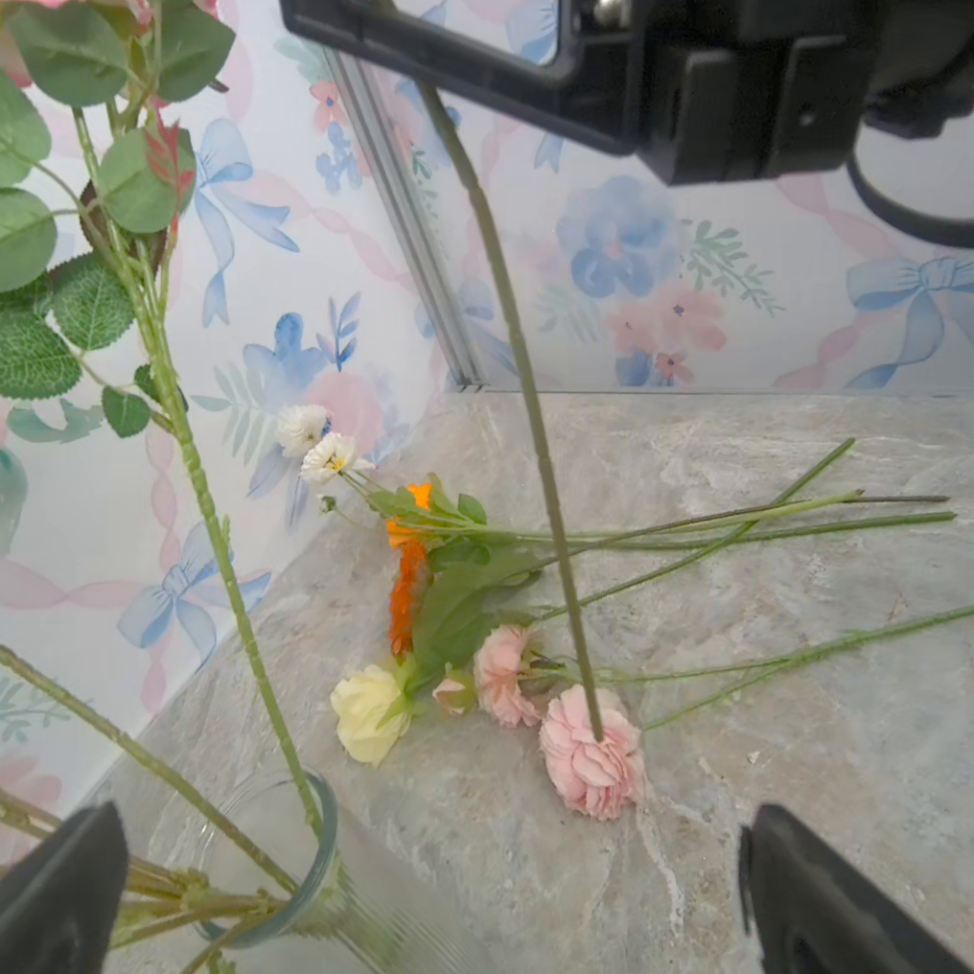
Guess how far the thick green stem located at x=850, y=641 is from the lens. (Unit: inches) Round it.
Maybe 17 in.
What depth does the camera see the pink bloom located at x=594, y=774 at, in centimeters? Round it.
Roughly 40 cm from the viewpoint.
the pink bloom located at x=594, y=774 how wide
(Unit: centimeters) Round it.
Looks like 6 cm.
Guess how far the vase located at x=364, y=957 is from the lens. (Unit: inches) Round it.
Looks like 11 in.
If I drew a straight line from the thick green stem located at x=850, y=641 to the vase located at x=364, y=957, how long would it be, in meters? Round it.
approx 0.36 m
